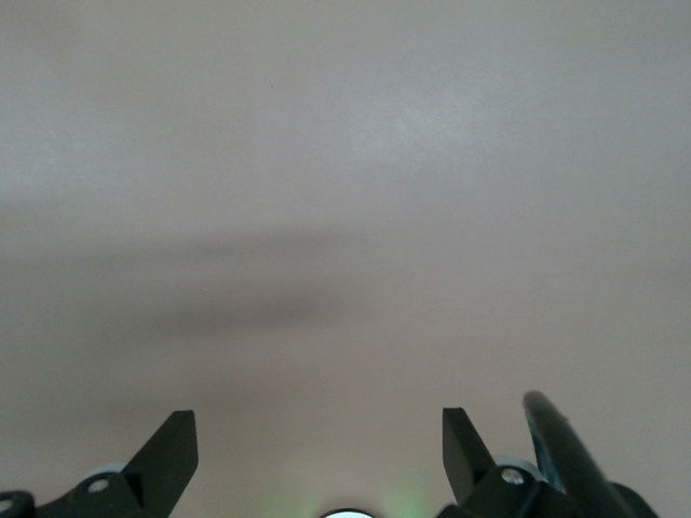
Question: Depth estimate for the spot at (355,201), please. Give it in centimetres. Number only.
Answer: 59.3

Question: In terms of depth, which comes first from the camera: the spot at (134,108) or the spot at (526,478)?
Answer: spot at (526,478)

Question: i need the depth for the spot at (518,366)
Give it in centimetres. Number only.
Answer: 64.4

Question: Work out whether the spot at (338,79) or the spot at (388,394) is the more distant one.
Answer: spot at (388,394)

Question: Depth reading at the spot at (42,411) (centimetres)? Number only.
Answer: 66.0

Question: How much distance lies between the spot at (518,366) and the spot at (134,108), point to point (centimetres)? Number only.
Answer: 67.5

